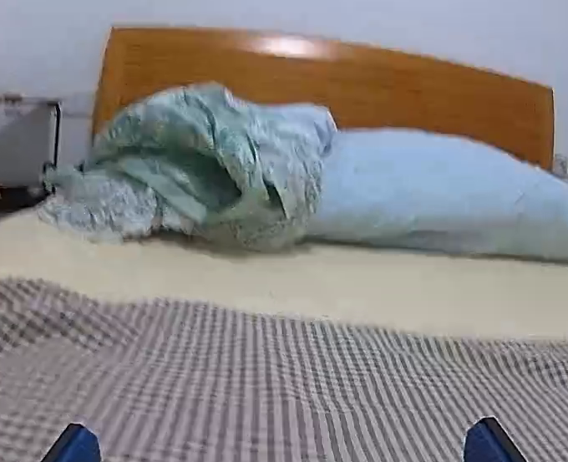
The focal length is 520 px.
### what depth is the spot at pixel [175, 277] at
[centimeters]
The depth is 81.5 centimeters.

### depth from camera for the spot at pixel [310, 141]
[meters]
1.064 meters or so.

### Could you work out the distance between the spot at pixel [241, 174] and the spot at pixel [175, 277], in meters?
Looks like 0.245 meters.

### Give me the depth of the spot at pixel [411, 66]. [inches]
The depth is 71.3 inches.

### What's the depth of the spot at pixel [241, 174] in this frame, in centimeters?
About 95.0 centimeters from the camera.

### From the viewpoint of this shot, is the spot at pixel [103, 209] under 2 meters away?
yes

